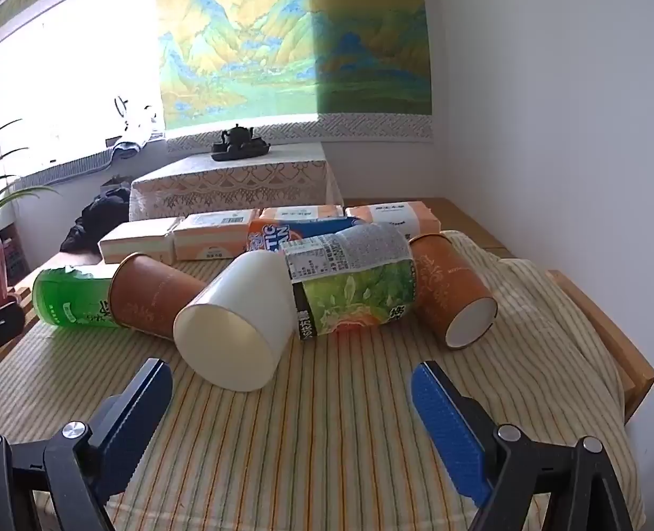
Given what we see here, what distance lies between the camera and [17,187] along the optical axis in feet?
5.14

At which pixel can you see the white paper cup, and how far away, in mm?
(235, 325), 188 mm

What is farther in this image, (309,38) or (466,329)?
(309,38)

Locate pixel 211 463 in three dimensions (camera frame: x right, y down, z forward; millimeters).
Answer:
(-65, 118, 161)

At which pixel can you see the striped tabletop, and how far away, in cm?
[316, 461], 16.7 cm

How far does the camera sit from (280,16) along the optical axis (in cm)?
131.7

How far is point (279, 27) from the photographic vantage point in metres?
1.35

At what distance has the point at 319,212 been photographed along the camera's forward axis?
435mm

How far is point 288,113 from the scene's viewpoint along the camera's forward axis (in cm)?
157.2

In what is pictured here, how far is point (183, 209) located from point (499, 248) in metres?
1.21

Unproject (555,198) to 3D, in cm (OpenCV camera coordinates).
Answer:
(74.0, -21.3, 85.8)

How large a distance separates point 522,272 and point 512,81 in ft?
3.26

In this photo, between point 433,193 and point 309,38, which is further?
point 433,193

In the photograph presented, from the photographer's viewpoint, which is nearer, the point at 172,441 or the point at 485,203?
the point at 172,441

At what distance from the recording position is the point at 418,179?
5.766 feet

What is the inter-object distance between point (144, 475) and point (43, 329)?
0.25 metres

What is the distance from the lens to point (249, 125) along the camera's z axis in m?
1.59

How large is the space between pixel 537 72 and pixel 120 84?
7.957 ft

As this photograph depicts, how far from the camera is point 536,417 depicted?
174 millimetres
